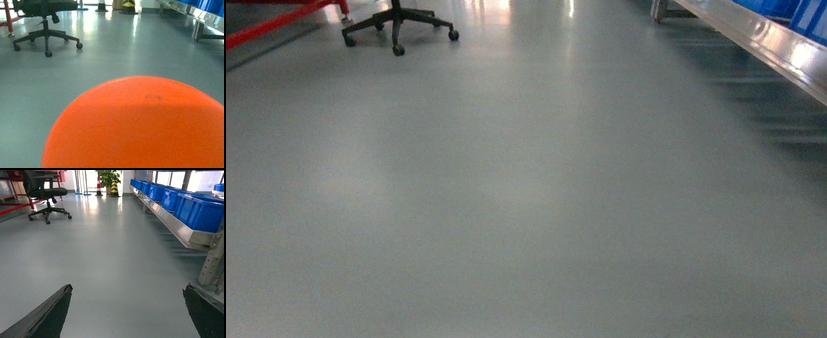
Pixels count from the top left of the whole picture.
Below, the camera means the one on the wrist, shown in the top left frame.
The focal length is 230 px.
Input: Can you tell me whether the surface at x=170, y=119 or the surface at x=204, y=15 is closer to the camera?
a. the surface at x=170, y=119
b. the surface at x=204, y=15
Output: a. the surface at x=170, y=119
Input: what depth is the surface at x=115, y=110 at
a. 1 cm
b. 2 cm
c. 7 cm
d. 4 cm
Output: c. 7 cm
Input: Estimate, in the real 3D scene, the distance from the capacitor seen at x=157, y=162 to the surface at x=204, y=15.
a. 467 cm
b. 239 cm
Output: b. 239 cm
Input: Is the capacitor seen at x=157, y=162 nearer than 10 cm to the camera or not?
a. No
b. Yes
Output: b. Yes
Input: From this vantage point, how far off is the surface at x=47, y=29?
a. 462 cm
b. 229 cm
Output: b. 229 cm
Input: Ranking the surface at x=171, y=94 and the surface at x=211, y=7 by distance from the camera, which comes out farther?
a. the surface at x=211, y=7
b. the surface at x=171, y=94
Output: a. the surface at x=211, y=7
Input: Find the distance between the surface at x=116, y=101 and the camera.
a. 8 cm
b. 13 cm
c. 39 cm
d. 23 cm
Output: a. 8 cm
